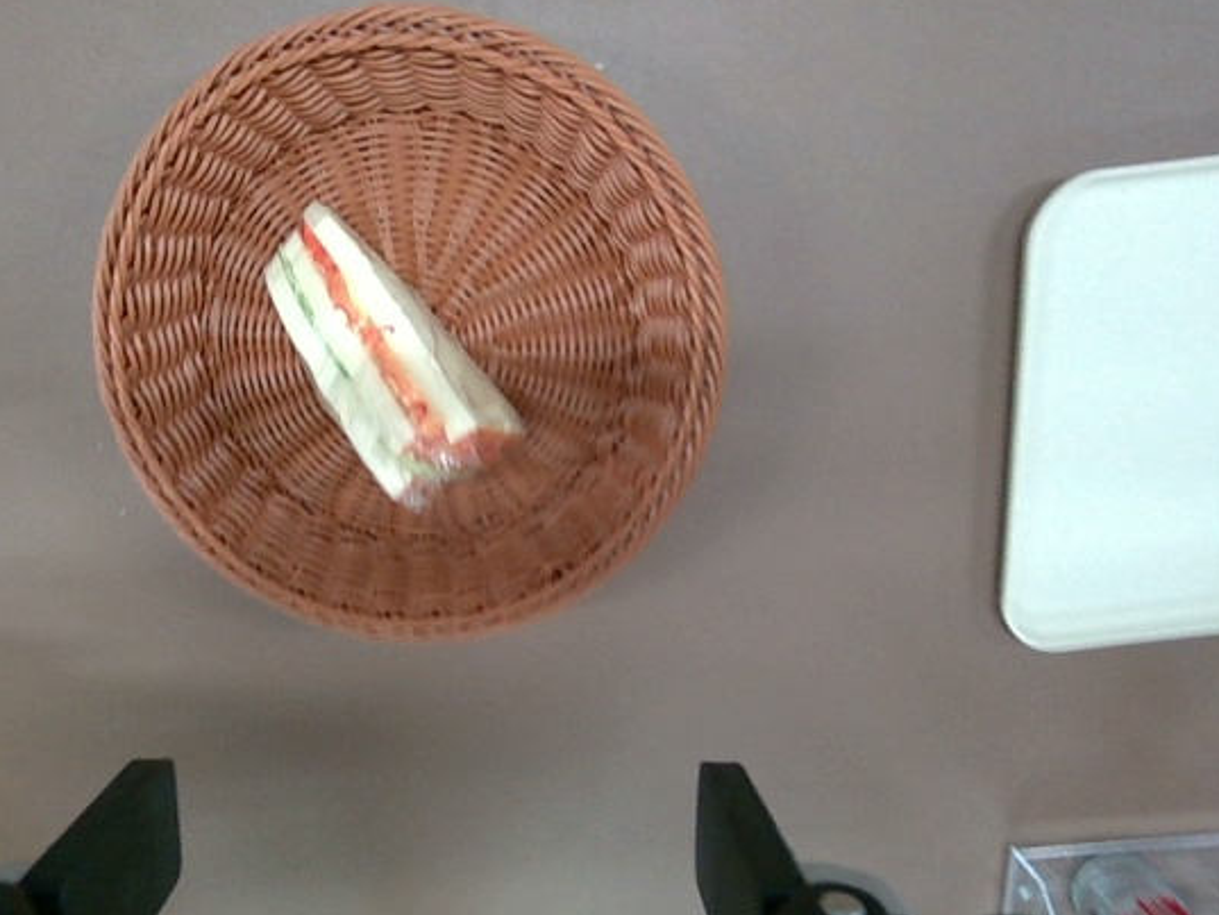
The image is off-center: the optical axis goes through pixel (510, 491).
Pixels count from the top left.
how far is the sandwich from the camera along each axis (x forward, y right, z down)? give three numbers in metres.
(0.364, -0.050, -0.053)
